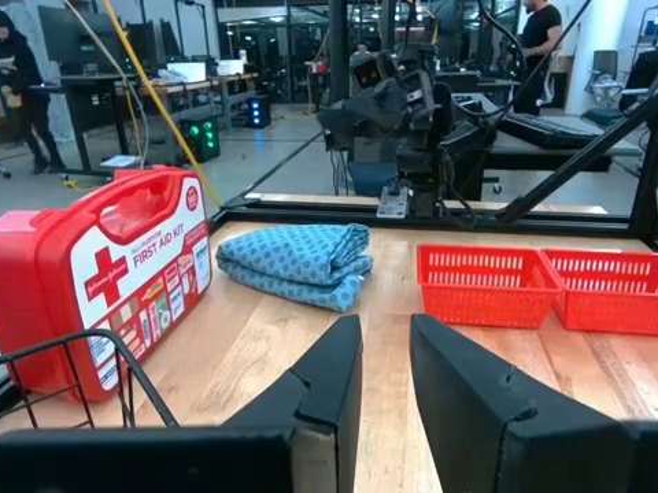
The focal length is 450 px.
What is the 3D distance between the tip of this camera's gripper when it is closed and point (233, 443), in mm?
78

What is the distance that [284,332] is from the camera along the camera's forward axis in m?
0.500

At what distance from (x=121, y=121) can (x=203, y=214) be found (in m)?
4.323

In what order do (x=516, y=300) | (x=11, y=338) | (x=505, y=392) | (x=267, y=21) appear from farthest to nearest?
(x=267, y=21), (x=516, y=300), (x=11, y=338), (x=505, y=392)

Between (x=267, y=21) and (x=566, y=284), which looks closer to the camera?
(x=566, y=284)

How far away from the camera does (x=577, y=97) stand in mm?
4662

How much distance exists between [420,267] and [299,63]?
17.425 feet

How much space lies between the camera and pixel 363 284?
59.7 centimetres

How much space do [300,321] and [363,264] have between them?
0.383 ft

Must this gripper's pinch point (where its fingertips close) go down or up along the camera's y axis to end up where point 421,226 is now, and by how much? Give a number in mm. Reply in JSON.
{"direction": "up", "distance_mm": 55}

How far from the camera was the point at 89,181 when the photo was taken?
4079mm

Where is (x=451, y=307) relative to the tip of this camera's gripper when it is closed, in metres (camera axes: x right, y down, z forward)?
(0.122, 0.047, 0.377)

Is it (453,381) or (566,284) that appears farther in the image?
(566,284)

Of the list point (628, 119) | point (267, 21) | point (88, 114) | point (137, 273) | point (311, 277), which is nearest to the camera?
point (137, 273)

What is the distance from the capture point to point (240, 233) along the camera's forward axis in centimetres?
77.6

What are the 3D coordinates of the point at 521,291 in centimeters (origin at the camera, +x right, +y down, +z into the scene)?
(20.3, 4.7, 45.9)

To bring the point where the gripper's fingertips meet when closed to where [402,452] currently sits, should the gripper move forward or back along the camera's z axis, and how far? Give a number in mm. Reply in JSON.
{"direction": "forward", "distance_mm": 233}

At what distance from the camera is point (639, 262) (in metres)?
0.530

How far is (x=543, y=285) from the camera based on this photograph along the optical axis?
1.627ft

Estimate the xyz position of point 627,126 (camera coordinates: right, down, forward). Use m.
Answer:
(0.455, -0.183, 0.657)

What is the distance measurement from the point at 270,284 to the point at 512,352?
0.298 m

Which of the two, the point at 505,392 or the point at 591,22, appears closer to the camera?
the point at 505,392

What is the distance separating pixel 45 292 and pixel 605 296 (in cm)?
51.4

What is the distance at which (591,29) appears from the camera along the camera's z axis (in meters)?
4.415

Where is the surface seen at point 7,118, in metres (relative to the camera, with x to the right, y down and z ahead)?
(-3.660, -1.460, 5.156)

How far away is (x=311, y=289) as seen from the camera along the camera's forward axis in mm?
543

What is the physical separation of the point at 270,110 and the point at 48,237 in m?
5.605
